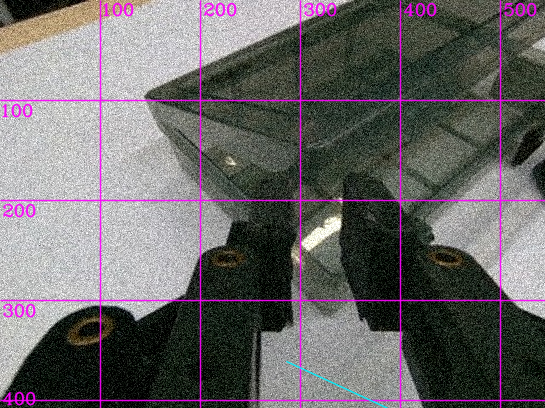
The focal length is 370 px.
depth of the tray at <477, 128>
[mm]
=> 227
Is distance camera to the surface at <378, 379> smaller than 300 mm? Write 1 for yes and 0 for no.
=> 1
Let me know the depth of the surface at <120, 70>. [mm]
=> 288
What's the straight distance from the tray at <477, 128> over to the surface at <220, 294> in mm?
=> 223
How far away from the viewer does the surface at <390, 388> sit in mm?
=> 141
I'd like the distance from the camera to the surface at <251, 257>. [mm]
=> 75
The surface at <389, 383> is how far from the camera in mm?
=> 142
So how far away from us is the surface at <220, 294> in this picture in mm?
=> 65
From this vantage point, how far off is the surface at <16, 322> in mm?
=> 169
